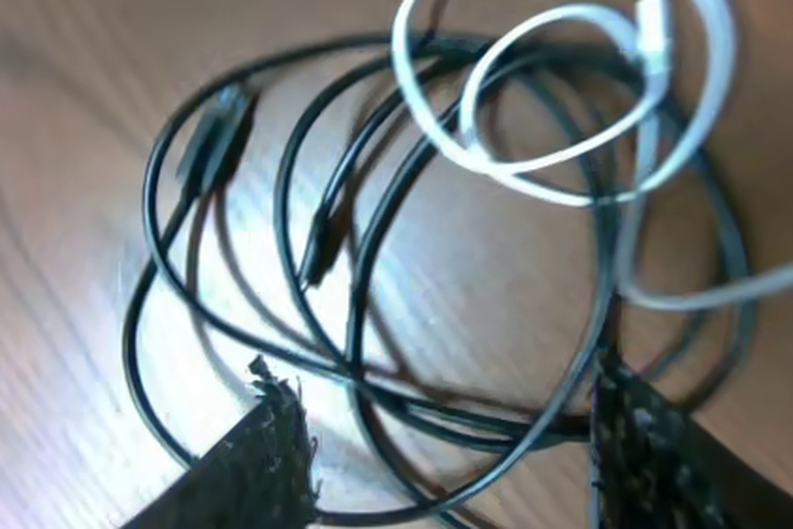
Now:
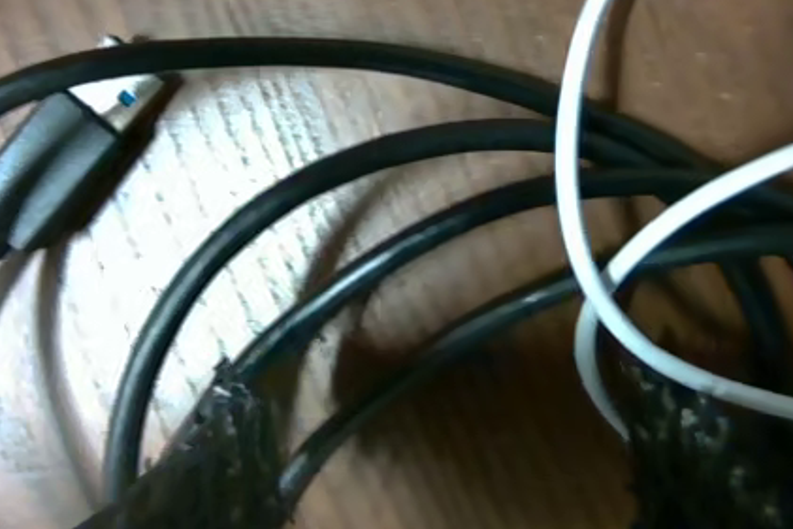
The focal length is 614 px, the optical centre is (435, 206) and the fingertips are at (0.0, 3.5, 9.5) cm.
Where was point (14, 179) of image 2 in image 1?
[197, 153]
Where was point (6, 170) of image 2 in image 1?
[193, 150]
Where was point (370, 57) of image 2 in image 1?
[338, 45]
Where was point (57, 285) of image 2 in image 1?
[224, 211]
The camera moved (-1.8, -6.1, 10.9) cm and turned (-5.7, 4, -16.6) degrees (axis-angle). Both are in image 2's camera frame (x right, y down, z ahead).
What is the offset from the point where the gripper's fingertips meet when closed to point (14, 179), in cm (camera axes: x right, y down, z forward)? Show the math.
Match in image 1: (197, 153)
Lens distortion: small
Without the rotation = (197, 153) rotated by (5.7, -4, 16.6) degrees = (177, 13)
Parallax in y = 13 - 179 = -166 px
Pixels from centre = 13 - 206 = -193 px
Depth = (focal length · move down - pixels from centre · move ahead) / parallax = (614 · (-6.1) - (-193) · 10.9) / (-166) = (-3745.4 - (-2103.7)) / (-166) = -1641.7 / (-166) = 9.9 cm
Right of the camera = (x - centre x) · depth / focal length = (14 - 435) · 9.9 / 614 = -6.8 cm
Down from the camera = (y - centre y) · depth / focal length = (179 - 206) · 9.9 / 614 = -0.4 cm
From the fingertips = (right, down, depth) - fingertips = (-6.8, -0.4, 9.9) - (0.0, 3.5, 9.5) = (-6.8, -3.9, 0.4) cm
If I closed now, would that point be between the fingertips? no
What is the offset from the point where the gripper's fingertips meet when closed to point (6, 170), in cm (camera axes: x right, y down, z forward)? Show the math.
Match in image 1: (193, 150)
Lens distortion: small
Without the rotation = (193, 150) rotated by (5.7, -4, 16.6) degrees = (174, 9)
Parallax in x = 174 - 6 = 168 px
Pixels from centre = 174 - 435 = -261 px
Depth = (focal length · move right - pixels from centre · move ahead) / parallax = (614 · (-1.8) - (-261) · 10.9) / 168 = (-1105.2 - (-2844.9)) / 168 = 1739.7 / 168 = 10.4 cm
Right of the camera = (x - centre x) · depth / focal length = (6 - 435) · 10.4 / 614 = -7.3 cm
Down from the camera = (y - centre y) · depth / focal length = (170 - 206) · 10.4 / 614 = -0.6 cm
From the fingertips = (right, down, depth) - fingertips = (-7.3, -0.6, 10.4) - (0.0, 3.5, 9.5) = (-7.3, -4.1, 0.9) cm
If I closed now, would that point be between the fingertips? no
